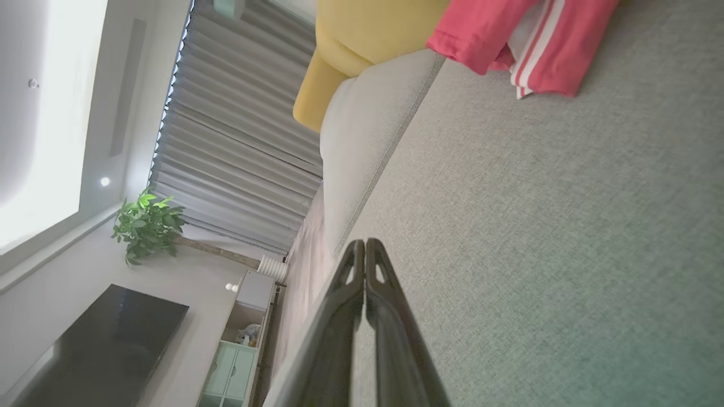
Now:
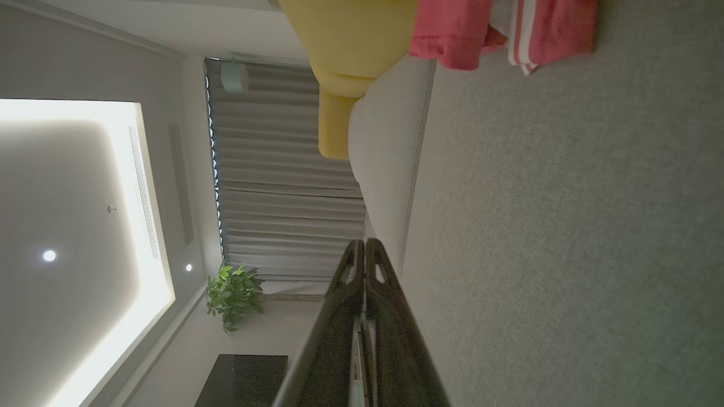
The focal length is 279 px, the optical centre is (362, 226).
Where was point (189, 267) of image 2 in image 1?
[105, 181]
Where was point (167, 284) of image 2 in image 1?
[73, 191]
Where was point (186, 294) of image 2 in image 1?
[93, 210]
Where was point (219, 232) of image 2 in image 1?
[153, 155]
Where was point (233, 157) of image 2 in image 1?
[196, 82]
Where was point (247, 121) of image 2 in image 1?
[226, 51]
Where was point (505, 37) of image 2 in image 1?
[514, 60]
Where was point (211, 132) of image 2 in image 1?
[182, 45]
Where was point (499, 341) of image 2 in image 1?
[419, 310]
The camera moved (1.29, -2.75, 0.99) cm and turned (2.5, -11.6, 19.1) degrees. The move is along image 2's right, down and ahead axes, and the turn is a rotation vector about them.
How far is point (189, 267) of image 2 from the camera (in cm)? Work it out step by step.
Match in image 1: (105, 181)
Lens distortion: too large to triangulate
Depth by eye ≈ 352.4 cm
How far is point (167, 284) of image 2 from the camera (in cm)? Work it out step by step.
Match in image 1: (73, 191)
Lens distortion: too large to triangulate
Depth by eye ≈ 298.0 cm
